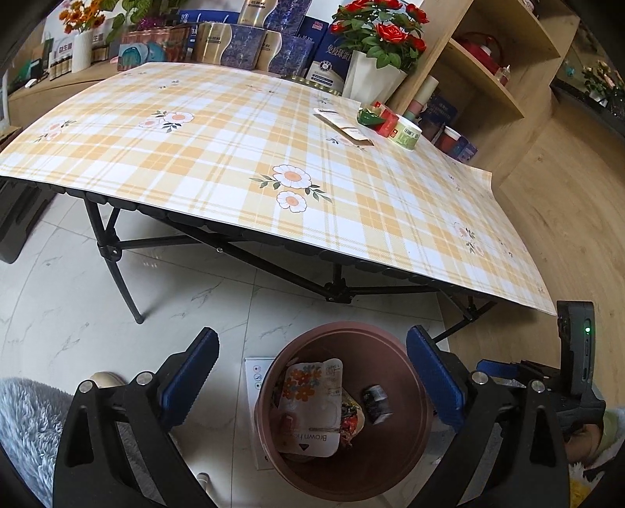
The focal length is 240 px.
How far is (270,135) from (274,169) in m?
0.08

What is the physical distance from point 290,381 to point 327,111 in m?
0.48

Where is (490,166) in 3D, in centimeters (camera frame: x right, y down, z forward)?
(67.8, -35.2, 67.1)

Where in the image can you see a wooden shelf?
[488,78]

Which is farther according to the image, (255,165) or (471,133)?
(471,133)

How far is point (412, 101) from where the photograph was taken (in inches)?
22.88

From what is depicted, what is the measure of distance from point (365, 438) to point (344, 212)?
39.7 centimetres

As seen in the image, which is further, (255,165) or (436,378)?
(255,165)

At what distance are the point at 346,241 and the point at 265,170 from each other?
10.1 cm

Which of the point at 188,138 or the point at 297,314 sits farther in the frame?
the point at 297,314

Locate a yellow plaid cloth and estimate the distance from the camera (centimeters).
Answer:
(234, 156), 21.1 centimeters

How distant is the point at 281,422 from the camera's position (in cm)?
31.3

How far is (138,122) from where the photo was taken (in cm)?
19.6

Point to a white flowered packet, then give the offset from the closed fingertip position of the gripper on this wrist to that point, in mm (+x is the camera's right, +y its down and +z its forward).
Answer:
(313, 403), offset (4, 189, 198)

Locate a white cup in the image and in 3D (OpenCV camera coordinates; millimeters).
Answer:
(406, 135), at (204, -265, 433)

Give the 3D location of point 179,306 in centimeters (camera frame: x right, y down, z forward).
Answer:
(-35.7, 12.6, 57.5)

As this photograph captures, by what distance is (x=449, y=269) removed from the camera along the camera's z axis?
0.774 ft

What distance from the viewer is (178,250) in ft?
2.20

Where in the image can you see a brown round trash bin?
(391, 461)

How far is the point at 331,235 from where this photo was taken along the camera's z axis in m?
0.19

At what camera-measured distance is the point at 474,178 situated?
685 millimetres

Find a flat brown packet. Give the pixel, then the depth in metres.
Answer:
(344, 127), 0.344 metres

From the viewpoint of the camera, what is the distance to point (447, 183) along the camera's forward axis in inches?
17.43
